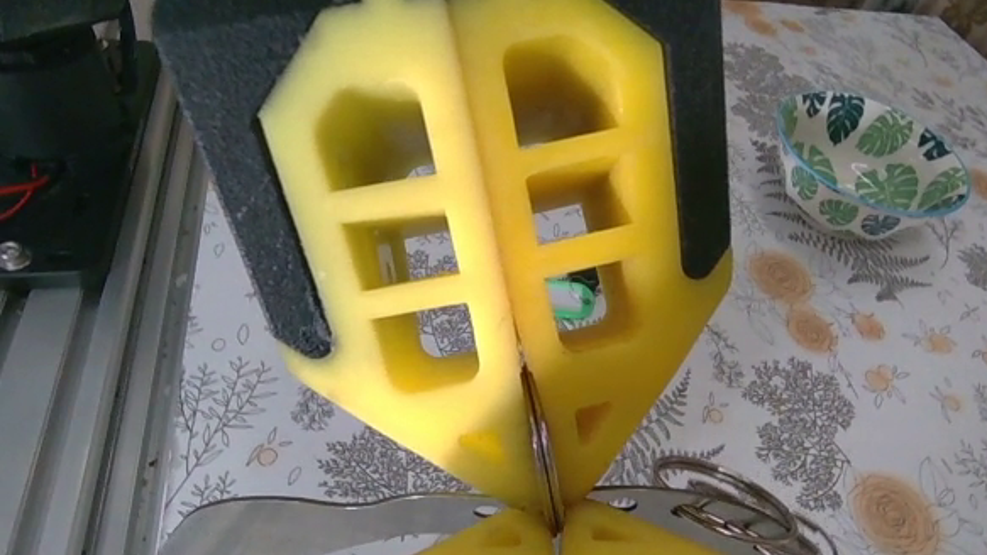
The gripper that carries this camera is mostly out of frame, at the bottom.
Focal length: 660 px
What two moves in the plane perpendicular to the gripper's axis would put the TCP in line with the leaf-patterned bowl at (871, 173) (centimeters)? right: 22.6 cm, down: 5.1 cm
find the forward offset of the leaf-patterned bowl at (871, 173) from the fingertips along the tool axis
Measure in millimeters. 372 mm
